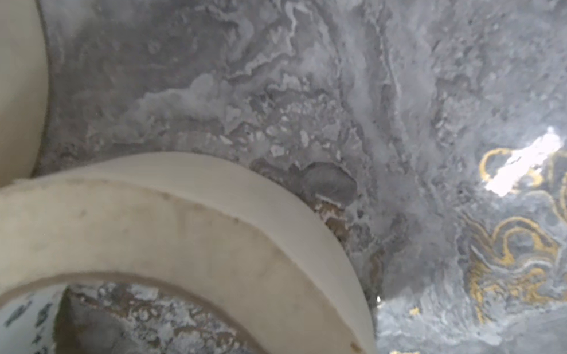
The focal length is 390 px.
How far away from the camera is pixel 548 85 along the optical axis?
0.275 feet

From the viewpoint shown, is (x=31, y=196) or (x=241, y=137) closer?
(x=31, y=196)

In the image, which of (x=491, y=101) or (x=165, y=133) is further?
(x=165, y=133)

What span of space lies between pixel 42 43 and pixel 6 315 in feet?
0.209

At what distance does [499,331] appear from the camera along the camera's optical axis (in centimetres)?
10.5

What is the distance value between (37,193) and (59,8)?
55 millimetres

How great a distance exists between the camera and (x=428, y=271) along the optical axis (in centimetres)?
10.5

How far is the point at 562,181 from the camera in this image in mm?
89

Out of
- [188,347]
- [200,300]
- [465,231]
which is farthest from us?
[188,347]

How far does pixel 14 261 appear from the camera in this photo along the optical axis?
80mm

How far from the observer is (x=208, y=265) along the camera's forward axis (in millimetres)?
72

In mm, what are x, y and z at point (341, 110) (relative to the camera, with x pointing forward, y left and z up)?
(98, -15, 16)

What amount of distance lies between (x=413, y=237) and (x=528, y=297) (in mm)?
37

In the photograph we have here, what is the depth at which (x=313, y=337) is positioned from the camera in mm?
72

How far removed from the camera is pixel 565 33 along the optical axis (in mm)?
80

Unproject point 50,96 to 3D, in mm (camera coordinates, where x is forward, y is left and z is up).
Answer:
(116, 62, 21)

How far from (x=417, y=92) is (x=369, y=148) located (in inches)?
0.70

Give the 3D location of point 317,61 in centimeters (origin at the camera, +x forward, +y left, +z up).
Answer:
(9.6, -0.9, 2.7)

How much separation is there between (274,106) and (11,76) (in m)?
0.063

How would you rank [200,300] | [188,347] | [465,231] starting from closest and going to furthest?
[200,300] < [465,231] < [188,347]

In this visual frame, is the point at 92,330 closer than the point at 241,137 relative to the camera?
No

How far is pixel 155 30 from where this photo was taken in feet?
0.339
